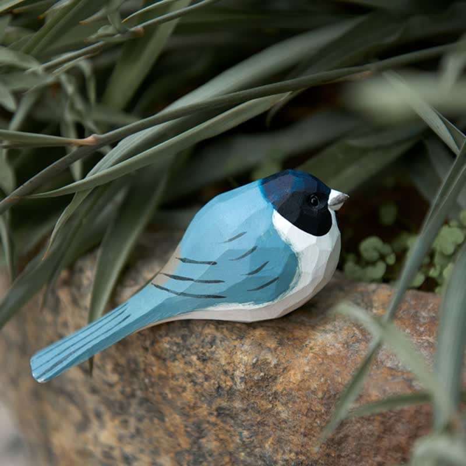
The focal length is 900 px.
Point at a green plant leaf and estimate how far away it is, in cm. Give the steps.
Position in the image: (210, 89)
Opposite edges: (45, 194), (348, 21)
Span in pixels = sqrt((348 - 45)^2 + (194 - 21)^2) = 349 px
Real span: about 11.3 cm
Distance = focal length * real span / span in pixels = 900 * 11.3 / 349 = 29.1 cm
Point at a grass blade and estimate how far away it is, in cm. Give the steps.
Position in the image: (172, 145)
Opposite edges: (32, 196), (282, 94)
Span in pixels = sqrt((282 - 32)^2 + (196 - 94)^2) = 270 px
Real span: about 7.7 cm
Distance = focal length * real span / span in pixels = 900 * 7.7 / 270 = 25.7 cm
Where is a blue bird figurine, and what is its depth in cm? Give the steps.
Position in the image: (226, 265)
Opposite edges: (33, 373), (345, 198)
Span in pixels = sqrt((345 - 33)^2 + (373 - 198)^2) = 358 px
Real span: about 10.0 cm
Distance = focal length * real span / span in pixels = 900 * 10.0 / 358 = 25.1 cm
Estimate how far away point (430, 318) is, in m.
0.26
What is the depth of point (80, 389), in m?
0.32
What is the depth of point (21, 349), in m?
0.36
